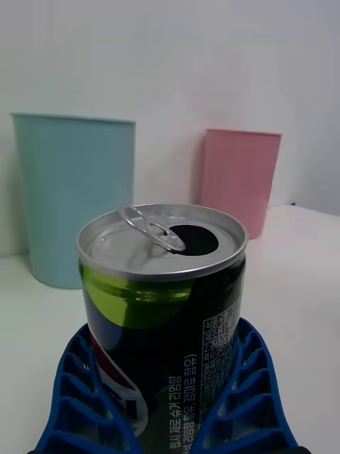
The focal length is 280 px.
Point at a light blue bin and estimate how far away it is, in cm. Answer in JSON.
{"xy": [67, 174], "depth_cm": 33.3}
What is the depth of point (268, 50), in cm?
67.4
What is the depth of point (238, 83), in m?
0.652
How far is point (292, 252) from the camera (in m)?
0.562
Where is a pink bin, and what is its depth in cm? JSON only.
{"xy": [240, 175], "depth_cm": 56.6}
